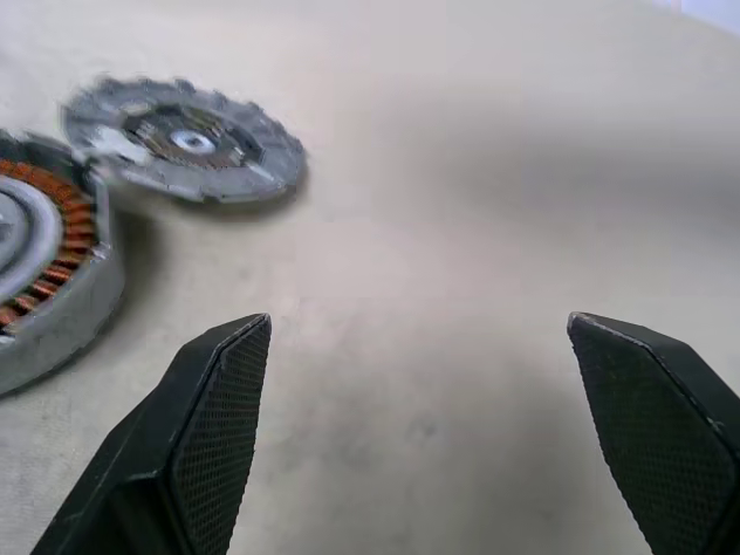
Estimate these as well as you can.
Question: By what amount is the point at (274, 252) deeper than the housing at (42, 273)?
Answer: 1.9 in

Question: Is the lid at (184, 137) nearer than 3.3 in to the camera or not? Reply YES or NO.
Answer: NO

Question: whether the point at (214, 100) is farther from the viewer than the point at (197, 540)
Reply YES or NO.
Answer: YES

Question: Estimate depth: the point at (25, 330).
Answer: 4.6 in

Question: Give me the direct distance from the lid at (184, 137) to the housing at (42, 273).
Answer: 3.2 in

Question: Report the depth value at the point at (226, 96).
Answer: 9.1 in

